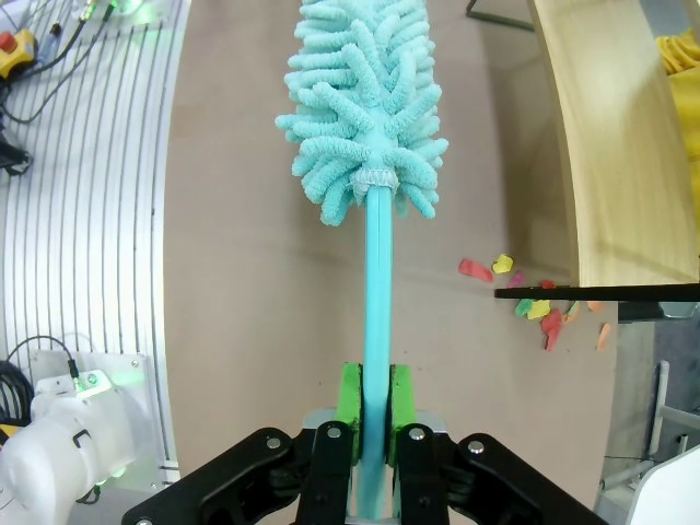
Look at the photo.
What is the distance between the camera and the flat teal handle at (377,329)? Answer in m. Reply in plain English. The flat teal handle at (377,329) has a depth from the camera of 0.132 meters.
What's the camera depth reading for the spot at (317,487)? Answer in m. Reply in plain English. The picture puts the spot at (317,487) at a depth of 0.083 meters.
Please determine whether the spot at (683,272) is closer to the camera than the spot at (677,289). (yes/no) No
